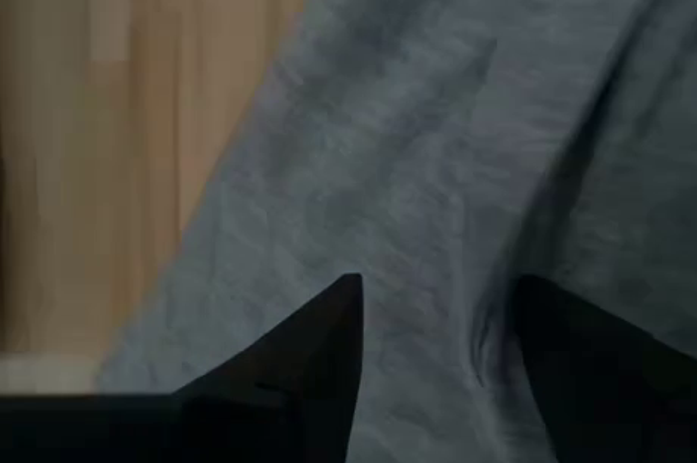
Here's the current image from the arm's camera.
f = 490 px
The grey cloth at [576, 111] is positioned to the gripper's right.
